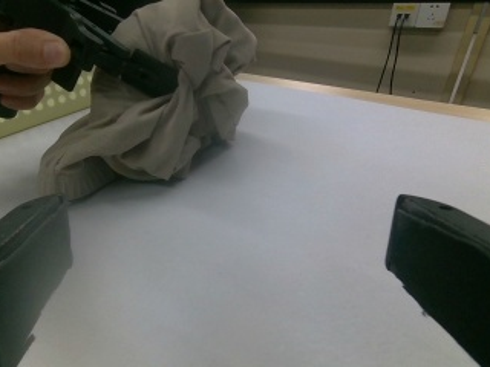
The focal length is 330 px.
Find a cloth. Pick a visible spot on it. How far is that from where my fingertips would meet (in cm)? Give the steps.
Where the fingertips would meet: at (223, 202), depth ≈ 11.2 cm
Cloth: at (137, 139), depth ≈ 23.1 cm
Forward = object depth - fingertip depth = 23.1 - 11.2 = 11.9 cm
Right of the fingertips ≈ -5.0 cm
Down from the fingertips ≈ -3.7 cm
Straight-line distance = sqrt(forward^2 + right^2 + down^2) = sqrt(11.9^2 + (-5.0)^2 + (-3.7)^2) = 13.4 cm
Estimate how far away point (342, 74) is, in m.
1.383
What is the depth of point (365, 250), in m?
0.197
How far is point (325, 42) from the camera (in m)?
1.374
